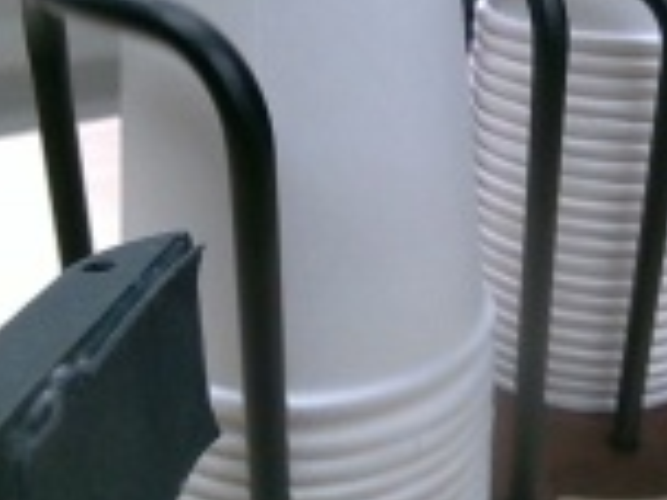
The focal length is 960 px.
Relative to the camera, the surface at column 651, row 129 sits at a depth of 214 mm.
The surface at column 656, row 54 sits 206 mm from the camera.
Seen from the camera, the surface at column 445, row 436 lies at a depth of 180 mm.
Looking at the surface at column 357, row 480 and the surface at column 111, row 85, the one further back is the surface at column 111, row 85.
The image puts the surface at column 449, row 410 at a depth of 179 mm.
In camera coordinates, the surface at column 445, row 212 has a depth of 168 mm.
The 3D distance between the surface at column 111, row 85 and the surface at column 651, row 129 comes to 1576 mm.
